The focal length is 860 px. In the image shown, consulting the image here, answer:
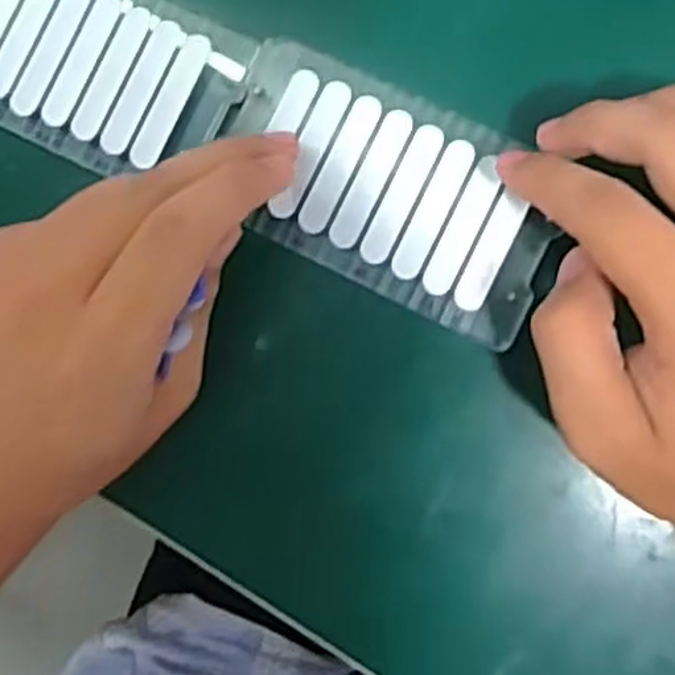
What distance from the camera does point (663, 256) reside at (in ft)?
0.73

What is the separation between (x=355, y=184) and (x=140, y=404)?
0.10 meters

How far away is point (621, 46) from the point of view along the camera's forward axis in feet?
0.95

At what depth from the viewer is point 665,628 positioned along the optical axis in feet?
1.00

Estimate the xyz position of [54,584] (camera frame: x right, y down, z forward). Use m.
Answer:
(-0.260, 0.220, 0.869)

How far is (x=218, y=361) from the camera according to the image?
315 mm

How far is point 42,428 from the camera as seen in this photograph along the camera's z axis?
264 mm

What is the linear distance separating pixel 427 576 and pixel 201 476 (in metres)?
0.09

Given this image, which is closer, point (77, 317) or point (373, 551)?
point (77, 317)

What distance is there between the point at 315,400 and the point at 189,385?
0.159ft

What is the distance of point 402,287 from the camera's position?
29.7 cm

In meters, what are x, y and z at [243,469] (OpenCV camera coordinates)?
(-0.033, 0.044, 0.321)

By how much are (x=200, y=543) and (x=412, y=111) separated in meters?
0.17

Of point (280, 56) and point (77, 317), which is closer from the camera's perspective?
point (77, 317)

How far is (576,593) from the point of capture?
310mm

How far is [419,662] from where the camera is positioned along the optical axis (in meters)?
0.32

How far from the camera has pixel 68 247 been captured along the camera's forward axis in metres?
0.26

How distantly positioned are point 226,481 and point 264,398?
3.2cm

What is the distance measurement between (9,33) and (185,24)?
0.07 m

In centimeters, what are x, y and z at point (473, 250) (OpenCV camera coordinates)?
(4.6, -3.1, 29.1)
